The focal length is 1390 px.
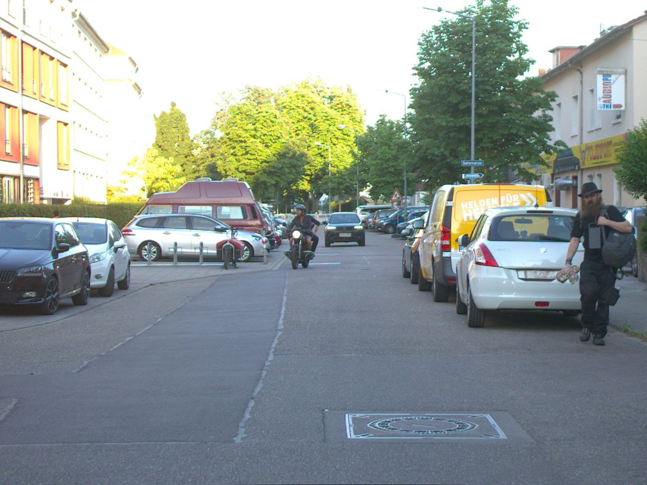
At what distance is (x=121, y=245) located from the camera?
26472 mm

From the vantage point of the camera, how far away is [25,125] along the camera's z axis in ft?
226

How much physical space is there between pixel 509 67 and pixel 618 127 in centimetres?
504

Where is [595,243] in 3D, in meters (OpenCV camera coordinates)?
(2.93, 0.01, 14.87)

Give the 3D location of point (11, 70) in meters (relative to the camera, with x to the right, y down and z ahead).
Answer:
(-14.78, -8.08, 65.72)

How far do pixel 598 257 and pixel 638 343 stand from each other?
3.67 feet

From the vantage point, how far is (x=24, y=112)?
6880 centimetres

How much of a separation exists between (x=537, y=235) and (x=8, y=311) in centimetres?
822

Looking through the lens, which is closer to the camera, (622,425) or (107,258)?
(622,425)

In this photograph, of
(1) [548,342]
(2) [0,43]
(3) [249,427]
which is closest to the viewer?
(3) [249,427]

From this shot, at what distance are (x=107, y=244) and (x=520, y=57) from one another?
29.2 meters

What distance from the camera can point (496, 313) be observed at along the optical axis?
16586mm

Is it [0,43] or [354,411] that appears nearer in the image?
[354,411]

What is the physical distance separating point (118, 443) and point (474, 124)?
145 feet

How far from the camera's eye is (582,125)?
203 ft

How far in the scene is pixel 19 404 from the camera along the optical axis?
33.7ft

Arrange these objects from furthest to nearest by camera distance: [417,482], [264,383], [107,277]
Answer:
[107,277], [264,383], [417,482]

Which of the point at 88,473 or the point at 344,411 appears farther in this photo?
the point at 344,411

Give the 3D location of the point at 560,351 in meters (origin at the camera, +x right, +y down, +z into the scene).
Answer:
(2.41, 1.10, 14.06)

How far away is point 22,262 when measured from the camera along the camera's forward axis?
67.4 feet

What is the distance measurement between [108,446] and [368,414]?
214 cm

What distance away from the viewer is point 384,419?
375 inches

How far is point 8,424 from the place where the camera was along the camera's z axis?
936cm
